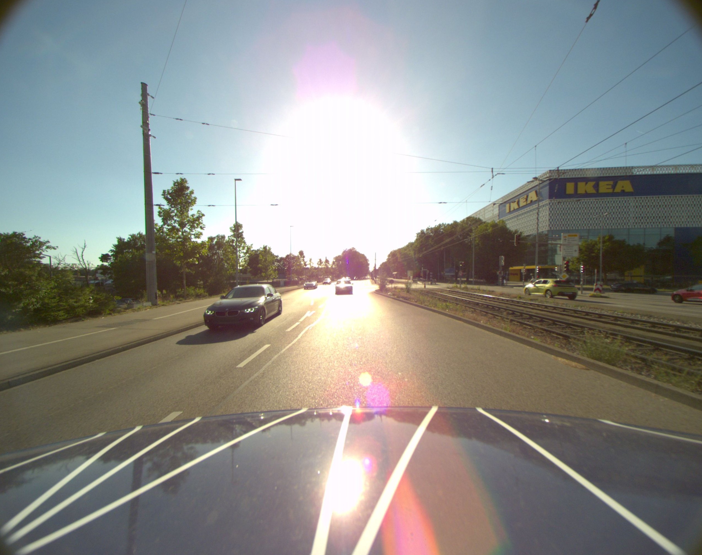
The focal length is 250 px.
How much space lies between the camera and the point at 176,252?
17.4 m

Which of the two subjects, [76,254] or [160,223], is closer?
[76,254]

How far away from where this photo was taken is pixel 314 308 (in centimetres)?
1393

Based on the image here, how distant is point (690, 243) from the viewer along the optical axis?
57336mm

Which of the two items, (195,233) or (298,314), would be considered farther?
(195,233)

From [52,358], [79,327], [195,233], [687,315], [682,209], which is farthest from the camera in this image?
[682,209]

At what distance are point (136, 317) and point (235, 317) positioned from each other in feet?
20.9

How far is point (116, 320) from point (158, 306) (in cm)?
419

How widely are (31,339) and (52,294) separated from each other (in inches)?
104

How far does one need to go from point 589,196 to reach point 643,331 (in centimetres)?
8837

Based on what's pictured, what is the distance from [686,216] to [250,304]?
113770 mm

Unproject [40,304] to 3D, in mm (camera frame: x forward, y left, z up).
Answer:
(8357, 10364, -890)

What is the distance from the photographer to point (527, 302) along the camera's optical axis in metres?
15.9

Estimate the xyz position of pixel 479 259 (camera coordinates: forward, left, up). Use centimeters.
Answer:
(6664, -3392, 467)

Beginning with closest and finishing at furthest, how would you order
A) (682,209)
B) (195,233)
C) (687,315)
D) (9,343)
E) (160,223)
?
(9,343) → (687,315) → (160,223) → (195,233) → (682,209)

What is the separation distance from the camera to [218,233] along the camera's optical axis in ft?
243

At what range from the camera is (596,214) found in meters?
70.7

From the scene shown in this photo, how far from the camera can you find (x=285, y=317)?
433 inches

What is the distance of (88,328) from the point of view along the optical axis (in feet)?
27.9

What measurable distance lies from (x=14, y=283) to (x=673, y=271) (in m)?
117

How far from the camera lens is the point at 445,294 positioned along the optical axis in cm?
2285

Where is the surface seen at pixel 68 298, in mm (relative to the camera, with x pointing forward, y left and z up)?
(9608, 10818, -823)

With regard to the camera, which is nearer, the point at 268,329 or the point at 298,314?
the point at 268,329
